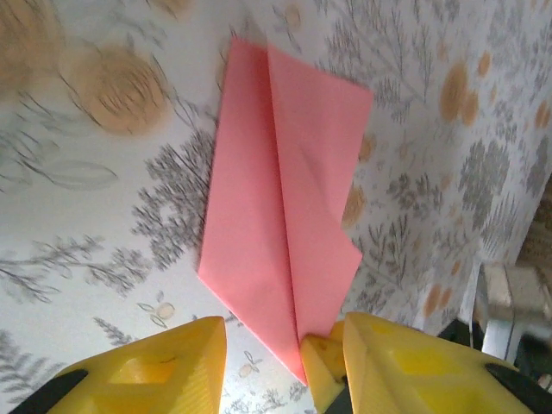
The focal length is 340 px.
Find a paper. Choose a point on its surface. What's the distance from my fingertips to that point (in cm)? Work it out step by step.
Where the fingertips would meet: pixel (285, 330), depth ≈ 9.4 cm
Paper: pixel (279, 262), depth ≈ 18.2 cm
Ahead = object depth − fingertip depth = 18.2 − 9.4 = 8.8 cm
Right of the fingertips ≈ -0.2 cm
Down from the fingertips ≈ -0.5 cm
Distance = √(ahead² + right² + down²) = √(8.8² + (-0.2)² + (-0.5)²) = 8.8 cm
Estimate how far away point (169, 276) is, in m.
0.143
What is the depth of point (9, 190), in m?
0.099
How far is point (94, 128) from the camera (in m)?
0.109
